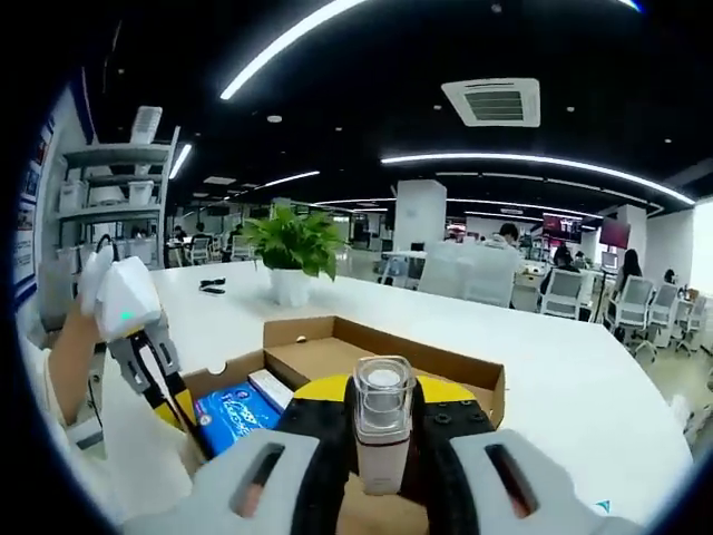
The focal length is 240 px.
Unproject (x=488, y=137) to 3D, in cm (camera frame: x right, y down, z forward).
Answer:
(155.5, -182.0, 254.2)

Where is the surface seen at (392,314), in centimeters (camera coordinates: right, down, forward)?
(6.1, 14.2, 75.9)

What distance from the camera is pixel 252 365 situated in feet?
0.887

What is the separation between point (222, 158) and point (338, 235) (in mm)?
4623

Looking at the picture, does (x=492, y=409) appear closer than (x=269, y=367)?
Yes

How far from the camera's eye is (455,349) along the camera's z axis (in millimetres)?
522

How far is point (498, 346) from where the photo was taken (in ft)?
1.733

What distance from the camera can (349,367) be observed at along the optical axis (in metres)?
0.294

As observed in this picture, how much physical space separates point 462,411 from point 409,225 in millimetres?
5315

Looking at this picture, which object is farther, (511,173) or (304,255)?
(511,173)

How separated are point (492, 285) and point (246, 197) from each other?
5572 millimetres

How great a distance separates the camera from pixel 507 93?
143.6cm

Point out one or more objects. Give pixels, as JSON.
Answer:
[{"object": "clear cap", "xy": [382, 429]}]

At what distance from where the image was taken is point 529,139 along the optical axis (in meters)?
2.251

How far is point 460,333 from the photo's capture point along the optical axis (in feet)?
2.007

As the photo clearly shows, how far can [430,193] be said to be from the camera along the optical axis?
5.065 metres

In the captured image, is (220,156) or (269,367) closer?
(269,367)

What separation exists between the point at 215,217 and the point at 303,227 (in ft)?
17.439
